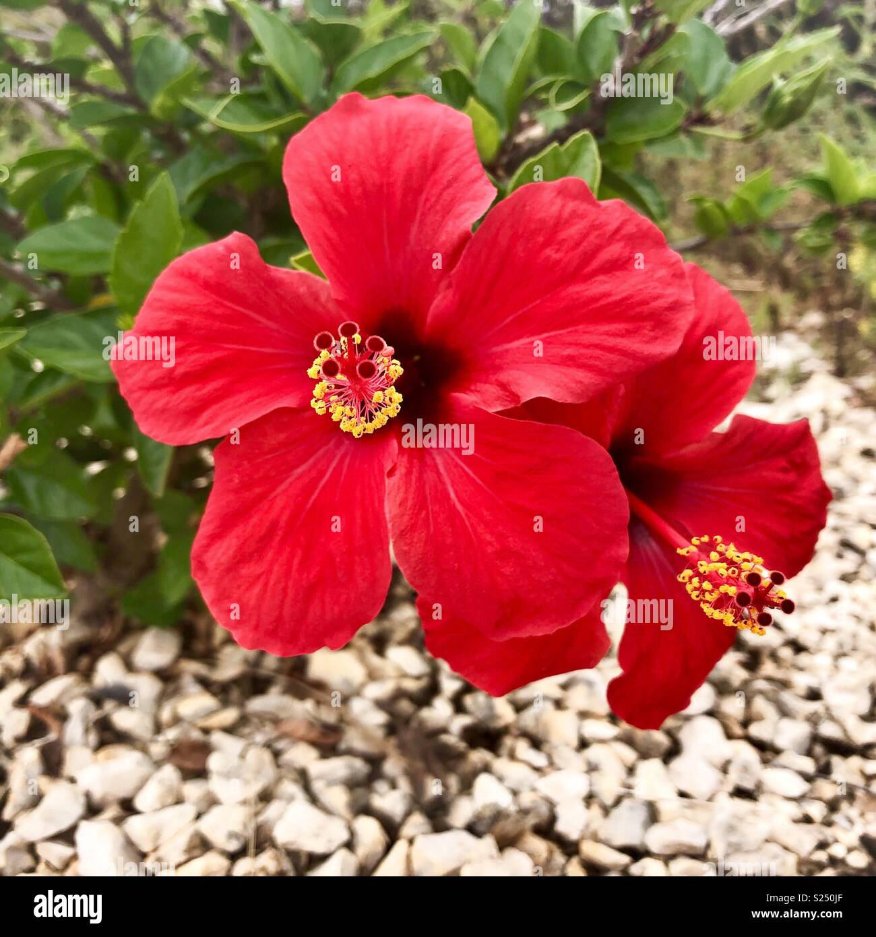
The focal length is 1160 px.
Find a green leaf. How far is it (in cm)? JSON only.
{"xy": [145, 245], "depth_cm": 33.0}
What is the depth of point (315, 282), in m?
0.276
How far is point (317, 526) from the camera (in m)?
0.269
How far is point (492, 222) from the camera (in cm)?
26.4
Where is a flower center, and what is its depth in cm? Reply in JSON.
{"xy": [720, 576], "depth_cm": 26.6}
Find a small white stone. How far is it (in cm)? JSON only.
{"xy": [449, 852], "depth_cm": 37.9}
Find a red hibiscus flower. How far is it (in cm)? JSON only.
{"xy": [403, 384], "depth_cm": 28.3}
